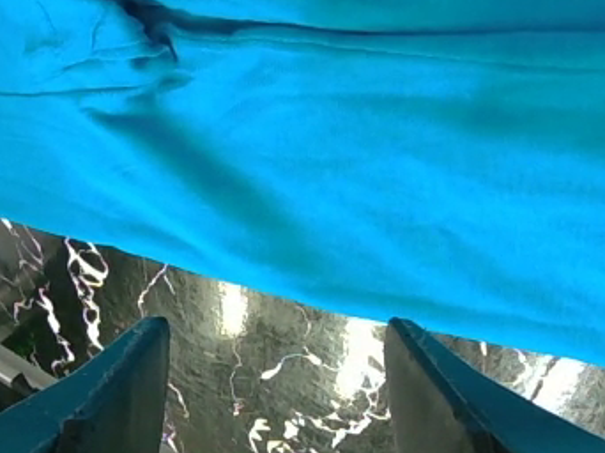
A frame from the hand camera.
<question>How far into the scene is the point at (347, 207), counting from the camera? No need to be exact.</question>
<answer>0.22 metres</answer>
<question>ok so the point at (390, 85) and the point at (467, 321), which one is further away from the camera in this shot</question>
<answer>The point at (467, 321)</answer>
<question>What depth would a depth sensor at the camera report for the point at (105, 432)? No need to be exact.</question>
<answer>0.09 metres</answer>
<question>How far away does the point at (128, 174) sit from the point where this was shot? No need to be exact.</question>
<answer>0.25 metres</answer>
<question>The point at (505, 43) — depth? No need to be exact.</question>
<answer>0.16 metres</answer>
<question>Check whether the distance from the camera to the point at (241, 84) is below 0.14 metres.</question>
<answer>Nope</answer>
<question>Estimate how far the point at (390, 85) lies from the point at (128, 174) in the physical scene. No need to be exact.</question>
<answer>0.11 metres</answer>
